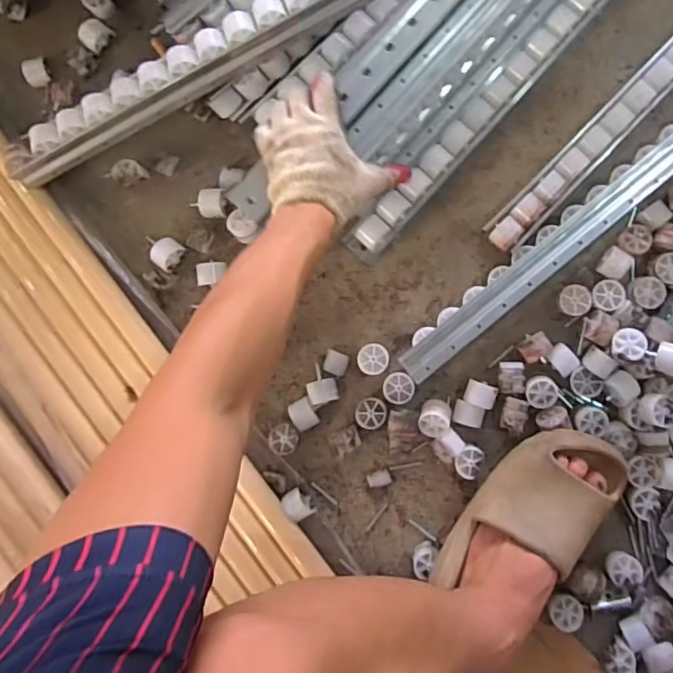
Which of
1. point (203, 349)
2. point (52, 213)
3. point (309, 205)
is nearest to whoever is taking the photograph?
point (203, 349)

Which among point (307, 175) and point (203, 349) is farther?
point (307, 175)

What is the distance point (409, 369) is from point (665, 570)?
0.356 meters

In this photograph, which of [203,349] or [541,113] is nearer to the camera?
[203,349]

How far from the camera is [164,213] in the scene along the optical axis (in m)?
0.682

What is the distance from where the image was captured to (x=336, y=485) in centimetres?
64.6

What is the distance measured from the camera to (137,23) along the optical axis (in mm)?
680

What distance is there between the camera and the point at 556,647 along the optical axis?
1.964 feet

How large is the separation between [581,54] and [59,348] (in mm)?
702

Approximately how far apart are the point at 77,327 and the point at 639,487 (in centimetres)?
66.0

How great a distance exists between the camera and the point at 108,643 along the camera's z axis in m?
0.210

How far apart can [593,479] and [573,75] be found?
46.3 centimetres

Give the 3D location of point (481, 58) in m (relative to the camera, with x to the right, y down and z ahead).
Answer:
(0.166, -0.315, 0.569)

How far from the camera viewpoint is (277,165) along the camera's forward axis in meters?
0.536

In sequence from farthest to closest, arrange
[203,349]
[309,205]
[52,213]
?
[52,213] > [309,205] > [203,349]

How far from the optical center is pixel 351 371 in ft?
2.106

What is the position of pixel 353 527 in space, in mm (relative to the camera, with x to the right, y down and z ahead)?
(27, 215, 645)

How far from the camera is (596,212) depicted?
555mm

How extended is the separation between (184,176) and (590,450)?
22.05 inches

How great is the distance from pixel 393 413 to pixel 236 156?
364mm

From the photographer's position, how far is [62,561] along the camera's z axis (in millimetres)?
244

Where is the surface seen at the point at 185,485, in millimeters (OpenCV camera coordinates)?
(-69, 70, 282)
